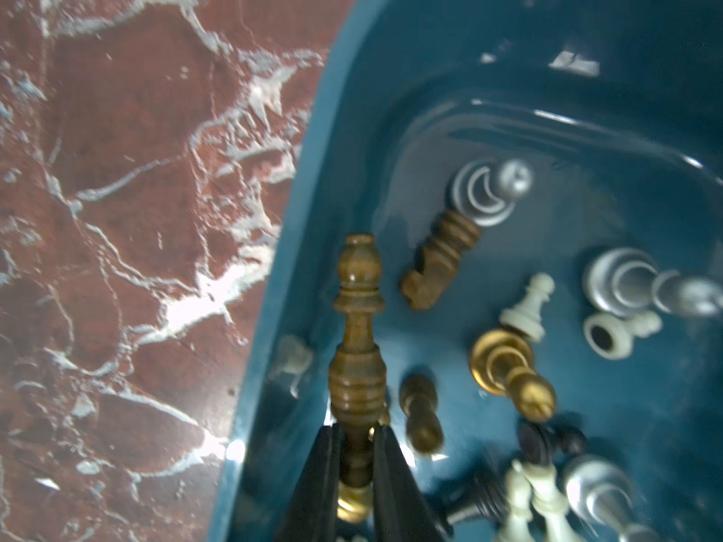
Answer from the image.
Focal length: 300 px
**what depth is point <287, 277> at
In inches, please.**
around 2.8 inches

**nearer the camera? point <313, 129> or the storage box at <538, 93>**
point <313, 129>

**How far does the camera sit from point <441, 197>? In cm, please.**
around 12.7 centimetres

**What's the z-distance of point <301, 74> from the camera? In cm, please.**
around 13.1 centimetres

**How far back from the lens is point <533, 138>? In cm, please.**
around 12.1 centimetres

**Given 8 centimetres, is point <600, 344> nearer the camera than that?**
no

